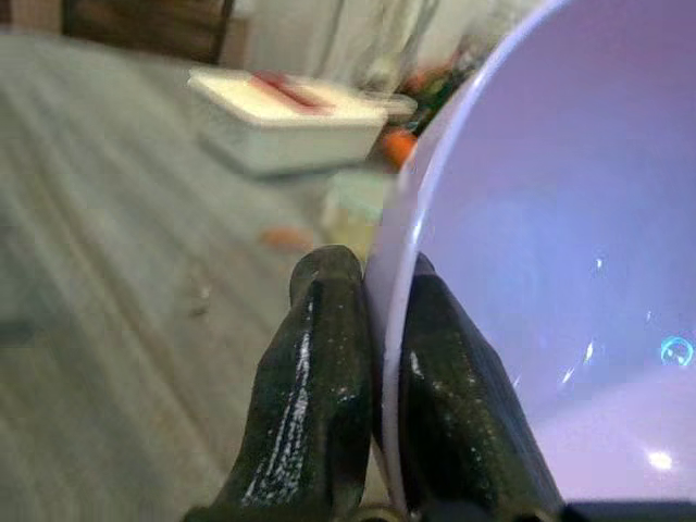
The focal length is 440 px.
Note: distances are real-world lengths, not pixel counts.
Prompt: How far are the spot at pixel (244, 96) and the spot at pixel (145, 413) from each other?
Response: 0.288 m

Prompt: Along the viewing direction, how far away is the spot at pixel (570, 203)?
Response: 0.123 m

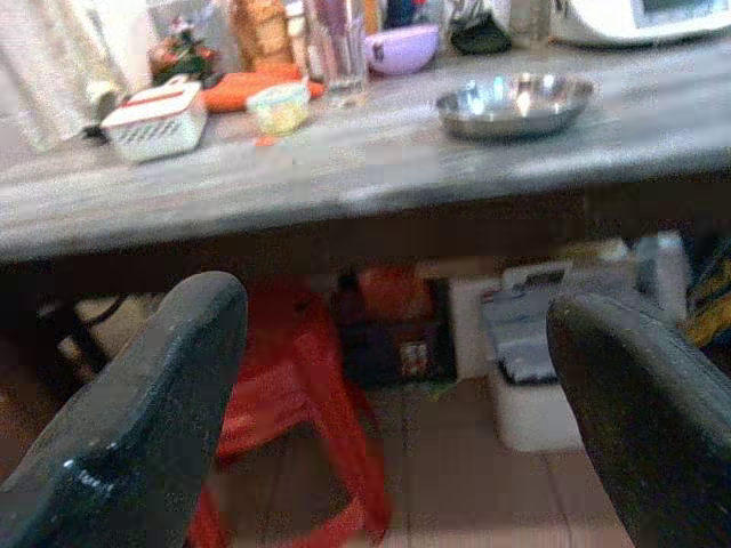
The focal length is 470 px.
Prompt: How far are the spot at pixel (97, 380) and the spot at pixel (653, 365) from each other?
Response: 0.081 m

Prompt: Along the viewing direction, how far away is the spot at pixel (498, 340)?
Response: 0.851 m

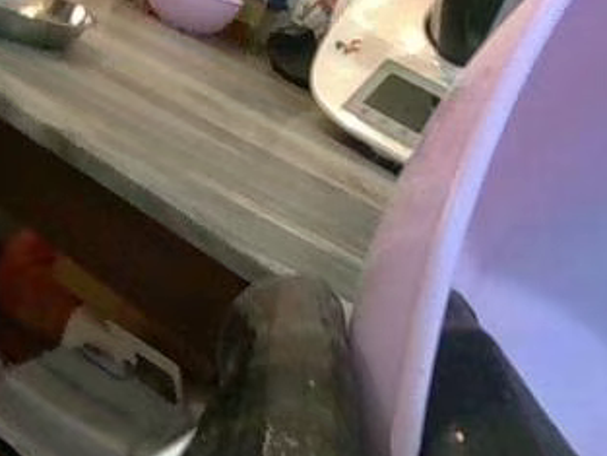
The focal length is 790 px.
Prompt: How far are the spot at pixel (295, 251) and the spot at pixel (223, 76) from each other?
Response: 0.467 m

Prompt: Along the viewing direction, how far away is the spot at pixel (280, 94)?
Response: 0.958 m

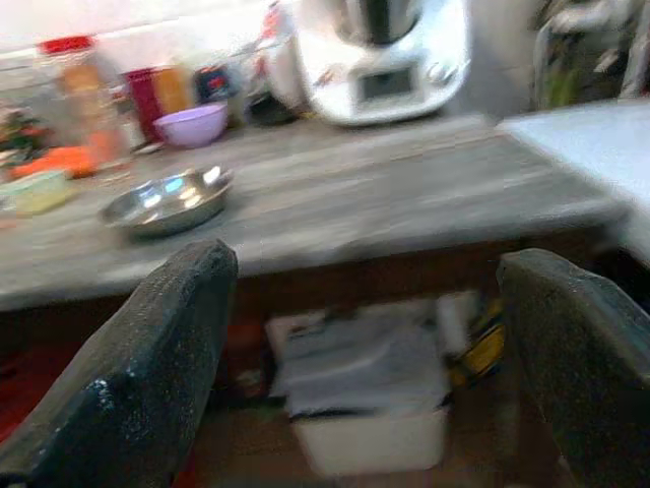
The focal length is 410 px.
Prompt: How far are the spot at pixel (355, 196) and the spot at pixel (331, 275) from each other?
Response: 0.108 m

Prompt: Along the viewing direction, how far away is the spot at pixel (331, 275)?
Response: 0.379 m

